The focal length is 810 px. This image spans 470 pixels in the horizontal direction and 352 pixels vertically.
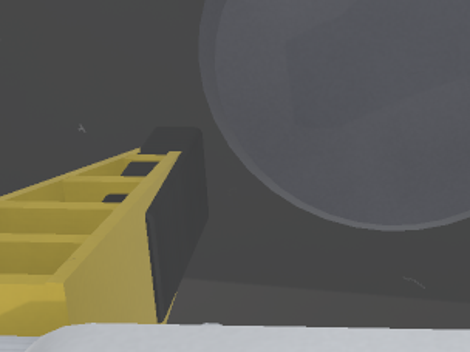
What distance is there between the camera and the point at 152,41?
273 millimetres

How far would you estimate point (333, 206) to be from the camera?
163 millimetres

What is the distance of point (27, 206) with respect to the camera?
111 millimetres

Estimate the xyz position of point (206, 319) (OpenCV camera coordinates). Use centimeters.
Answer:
(-1.0, 5.6, 32.9)

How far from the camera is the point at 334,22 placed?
143 millimetres

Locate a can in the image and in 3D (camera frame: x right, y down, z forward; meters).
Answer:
(394, 31), at (0.029, -0.026, 0.142)

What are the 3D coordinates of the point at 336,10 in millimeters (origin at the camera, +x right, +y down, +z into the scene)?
(18, -30, 142)

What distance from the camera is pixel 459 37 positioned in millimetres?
140

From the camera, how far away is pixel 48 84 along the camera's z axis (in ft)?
0.949

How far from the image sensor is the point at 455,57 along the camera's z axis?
142 millimetres

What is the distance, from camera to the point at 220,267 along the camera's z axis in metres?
0.315
